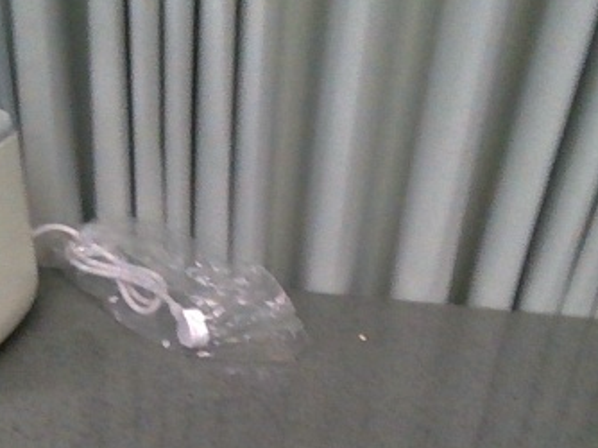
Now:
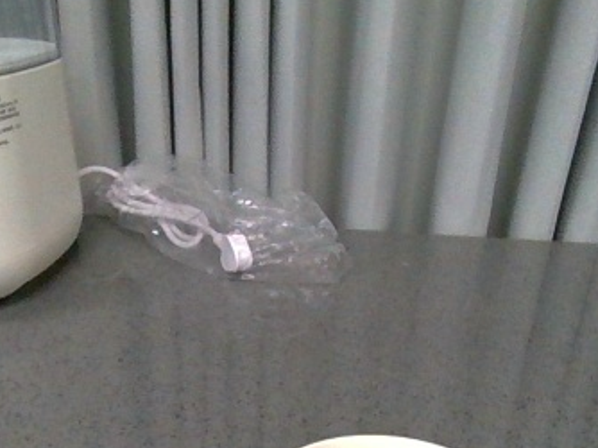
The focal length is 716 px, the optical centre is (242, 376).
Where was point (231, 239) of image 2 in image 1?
[188, 314]
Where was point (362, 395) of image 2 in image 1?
out of view
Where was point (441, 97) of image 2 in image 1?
[405, 163]
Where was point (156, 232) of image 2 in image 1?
[113, 298]
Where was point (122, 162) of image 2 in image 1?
[82, 215]
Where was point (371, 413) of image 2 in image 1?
out of view
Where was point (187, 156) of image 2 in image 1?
[146, 216]
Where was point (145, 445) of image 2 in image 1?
out of view
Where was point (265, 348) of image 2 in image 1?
[216, 444]
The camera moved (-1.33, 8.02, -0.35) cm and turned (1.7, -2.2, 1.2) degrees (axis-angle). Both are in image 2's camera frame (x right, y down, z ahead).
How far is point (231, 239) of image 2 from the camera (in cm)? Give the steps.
In image 1: (188, 314)
Lens distortion: small
With the camera's turn undone = (188, 314) rotated by (-1.7, 2.2, -1.2) degrees = (215, 336)
Disparity in y = 336 - 239 = 97 px
Pixels from centre = 336 - 376 = -40 px
Depth = (focal length * move down - pixels from centre * move ahead) / disparity = (716 * 8.02 - (-40) * (-0.35)) / 97 = (5742.32 - 14) / 97 = 5728.32 / 97 = 59.1 cm
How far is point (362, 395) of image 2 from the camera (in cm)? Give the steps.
In image 1: out of view, so can't triangulate
Depth ~ 44.0 cm
